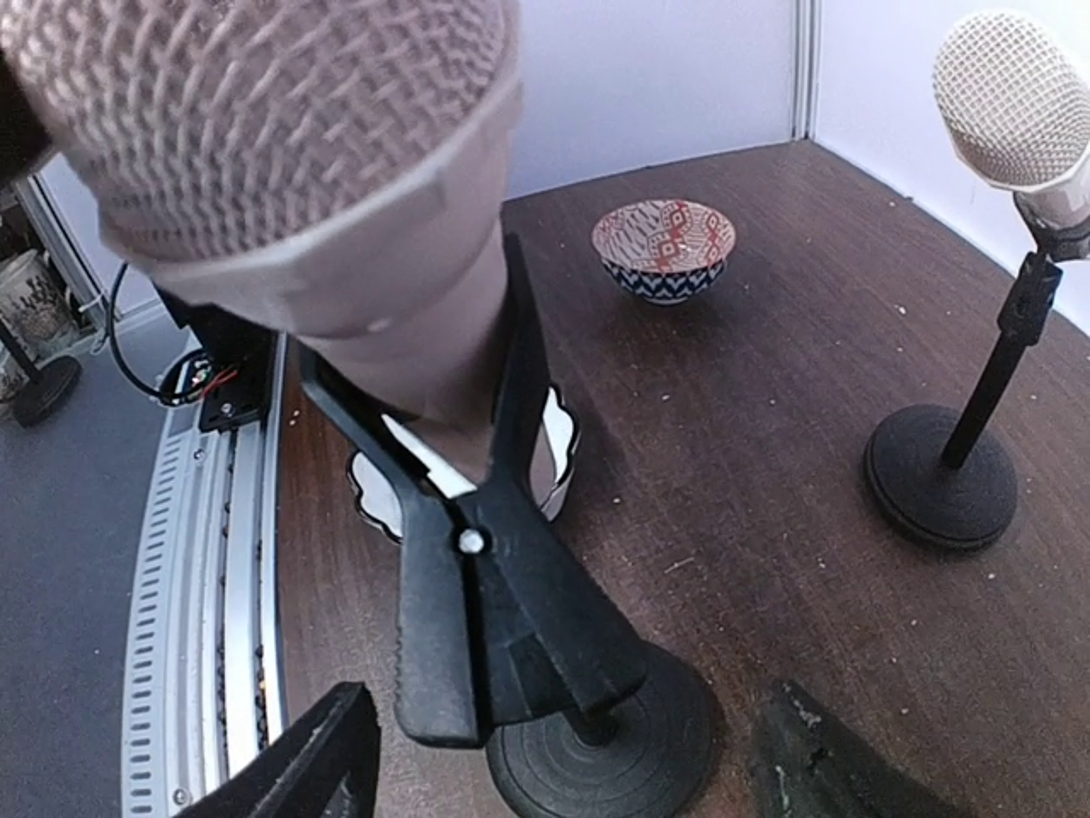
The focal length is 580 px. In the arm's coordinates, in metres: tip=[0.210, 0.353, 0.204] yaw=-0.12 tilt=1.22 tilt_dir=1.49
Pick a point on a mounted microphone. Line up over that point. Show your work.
Mounted microphone: pixel (1012, 94)
Going straight down, the gripper lands at: (608, 815)
Error right in the picture ~ 0.120 m
Error up in the picture ~ 0.091 m
Picture right, in the arm's axes = (cos(yaw), sin(yaw)) = (cos(-0.12), sin(-0.12)) = (0.993, -0.120)
Picture up, in the arm's axes = (-sin(yaw), cos(yaw)) = (0.120, 0.993)
Move = error right * picture right + error up * picture up = 0.120 * (0.993, -0.120) + 0.091 * (0.120, 0.993) = (0.130, 0.076) m
Goal = tip + move = (0.210, 0.353) + (0.130, 0.076) = (0.340, 0.429) m
Distance to move = sqrt(0.130**2 + 0.076**2) = 0.151 m
Already lined up (within 0.02 m)? 0.151 >= 0.02, so no
